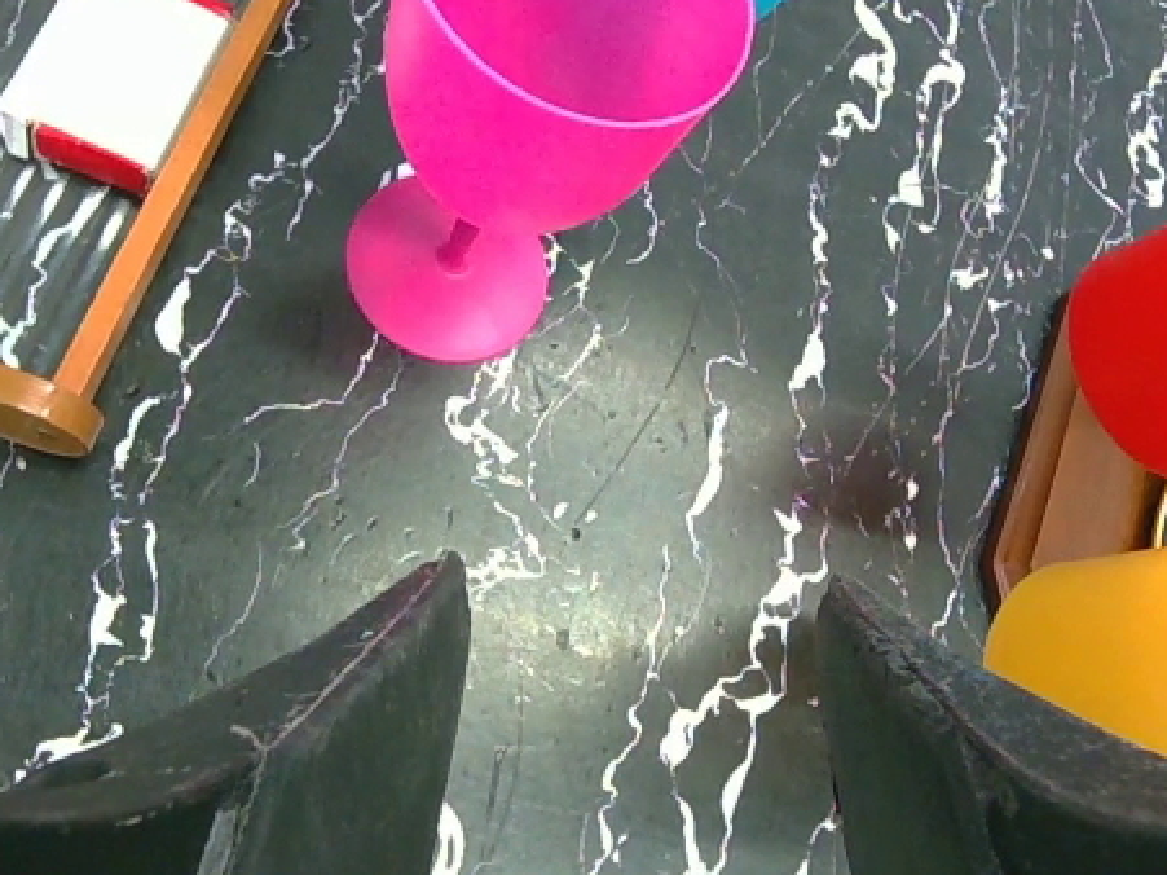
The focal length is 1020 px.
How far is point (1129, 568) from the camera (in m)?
0.268
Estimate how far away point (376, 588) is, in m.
0.339
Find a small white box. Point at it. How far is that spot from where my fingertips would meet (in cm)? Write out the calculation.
Where the fingertips would meet: at (636, 594), depth ≈ 14.9 cm
Small white box: at (94, 102), depth ≈ 32.1 cm
Forward = object depth - fingertip depth = 32.1 - 14.9 = 17.2 cm
Right of the fingertips ≈ -17.6 cm
Down from the fingertips ≈ -13.5 cm
Straight-line distance = √(forward² + right² + down²) = √(17.2² + (-17.6)² + (-13.5)²) = 28.1 cm
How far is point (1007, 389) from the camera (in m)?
0.459
